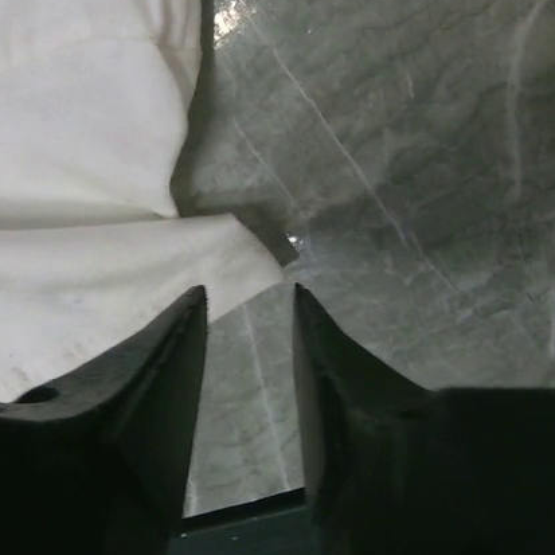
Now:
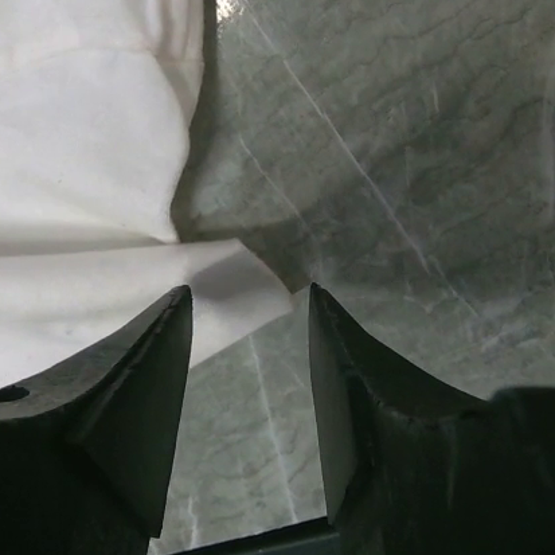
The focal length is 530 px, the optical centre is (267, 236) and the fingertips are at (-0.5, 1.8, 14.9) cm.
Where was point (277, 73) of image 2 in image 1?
[267, 61]
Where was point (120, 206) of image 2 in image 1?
[125, 183]
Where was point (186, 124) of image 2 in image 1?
[184, 107]
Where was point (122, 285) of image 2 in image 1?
[127, 256]
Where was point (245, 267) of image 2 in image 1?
[239, 240]
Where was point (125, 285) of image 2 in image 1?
[129, 256]
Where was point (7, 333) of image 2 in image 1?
[23, 304]
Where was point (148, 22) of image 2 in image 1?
[151, 14]
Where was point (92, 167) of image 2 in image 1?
[100, 146]
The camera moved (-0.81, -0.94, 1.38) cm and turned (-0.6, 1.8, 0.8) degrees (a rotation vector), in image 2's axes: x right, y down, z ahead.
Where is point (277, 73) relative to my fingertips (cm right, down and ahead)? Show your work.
Match in image 1: (267, 61)
Lens distortion: small
Without the rotation = (267, 61) rotated by (0.6, -1.8, -0.8) degrees = (248, 55)
Parallax in x = 248 - 277 = -29 px
Pixels from centre = 248 - 267 = -19 px
Depth = (focal length · move right - pixels from centre · move ahead) / parallax = (530 · (-0.81) - (-19) · 1.38) / (-29) = (-429.3 - (-26.22)) / (-29) = -403.08 / (-29) = 13.9 cm
Right of the camera = (x - centre x) · depth / focal length = (277 - 267) · 13.9 / 530 = 0.3 cm
Down from the camera = (y - centre y) · depth / focal length = (73 - 236) · 13.9 / 530 = -4.3 cm
From the fingertips = (right, down, depth) - fingertips = (0.3, -4.3, 13.9) - (-0.5, 1.8, 14.9) = (0.8, -6.1, -1.0) cm
Between the fingers? no
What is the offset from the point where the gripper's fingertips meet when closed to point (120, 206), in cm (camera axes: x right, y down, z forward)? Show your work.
Match in image 1: (125, 183)
Lens distortion: small
Without the rotation = (125, 183) rotated by (0.6, -1.8, -0.8) degrees = (106, 179)
Parallax in y = 179 - 206 = -27 px
Pixels from centre = 179 - 236 = -57 px
Depth = (focal length · move down - pixels from centre · move ahead) / parallax = (530 · (-0.94) - (-57) · 1.38) / (-27) = (-498.2 - (-78.66)) / (-27) = -419.54 / (-27) = 15.5 cm
Right of the camera = (x - centre x) · depth / focal length = (120 - 267) · 15.5 / 530 = -4.3 cm
Down from the camera = (y - centre y) · depth / focal length = (206 - 236) · 15.5 / 530 = -0.9 cm
From the fingertips = (right, down, depth) - fingertips = (-4.3, -0.9, 15.5) - (-0.5, 1.8, 14.9) = (-3.8, -2.7, 0.6) cm
Between the fingers? no
